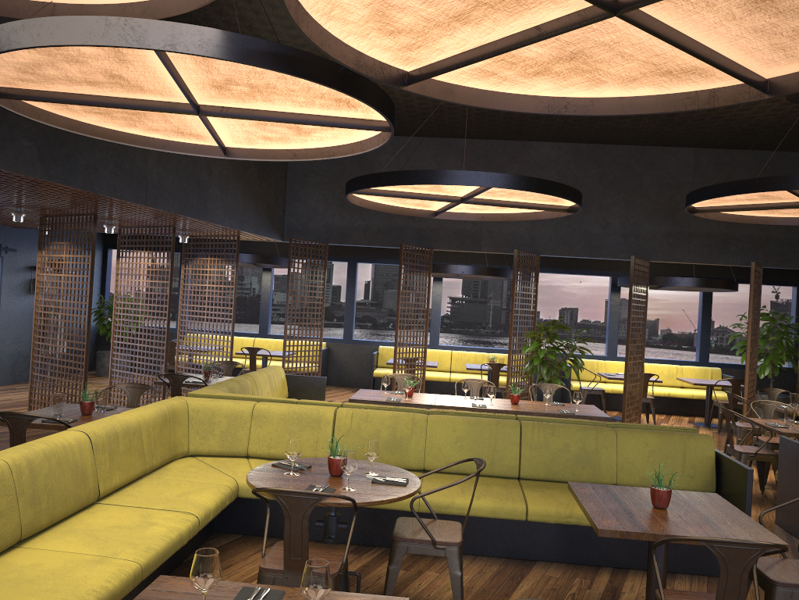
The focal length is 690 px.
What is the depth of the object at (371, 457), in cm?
416.0
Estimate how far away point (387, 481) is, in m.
4.005
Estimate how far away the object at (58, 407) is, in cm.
533.3
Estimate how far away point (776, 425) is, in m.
7.181
